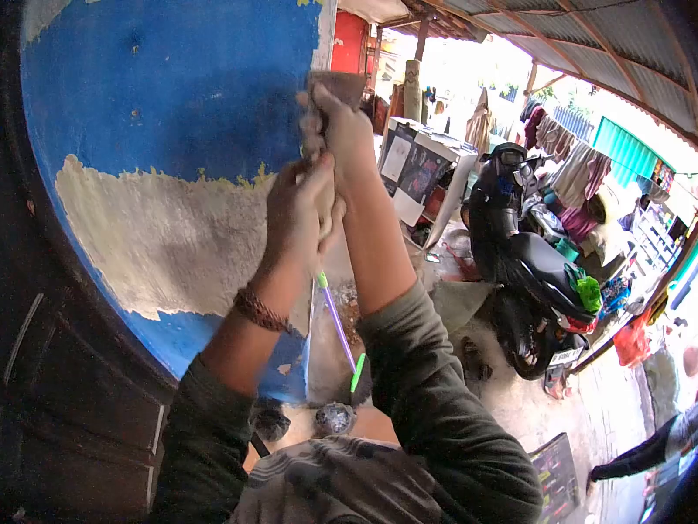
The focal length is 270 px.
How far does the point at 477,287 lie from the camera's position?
1.62 m

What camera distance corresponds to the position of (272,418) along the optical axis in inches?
40.54

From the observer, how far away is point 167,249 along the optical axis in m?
0.44

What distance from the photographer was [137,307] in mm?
584

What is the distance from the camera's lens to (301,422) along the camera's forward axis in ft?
3.80

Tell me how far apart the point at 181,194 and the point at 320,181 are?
27.4cm

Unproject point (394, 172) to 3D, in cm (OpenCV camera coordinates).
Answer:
(37.5, -72.0, 207.4)

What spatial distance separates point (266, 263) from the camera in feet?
0.74

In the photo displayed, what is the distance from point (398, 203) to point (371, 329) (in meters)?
1.95

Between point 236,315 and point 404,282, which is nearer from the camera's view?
point 236,315

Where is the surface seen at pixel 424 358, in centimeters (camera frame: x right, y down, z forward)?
(8.1, 10.1, 26.4)

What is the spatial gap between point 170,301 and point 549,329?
1.62m

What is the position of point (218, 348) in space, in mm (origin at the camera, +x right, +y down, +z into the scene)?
(-124, 85, 227)

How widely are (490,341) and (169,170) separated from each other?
188.7 cm

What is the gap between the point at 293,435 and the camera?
1.09m

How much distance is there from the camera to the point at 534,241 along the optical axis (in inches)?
54.52

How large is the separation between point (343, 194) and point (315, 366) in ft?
4.57

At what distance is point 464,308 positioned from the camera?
1.66m

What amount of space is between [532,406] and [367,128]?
6.395 feet
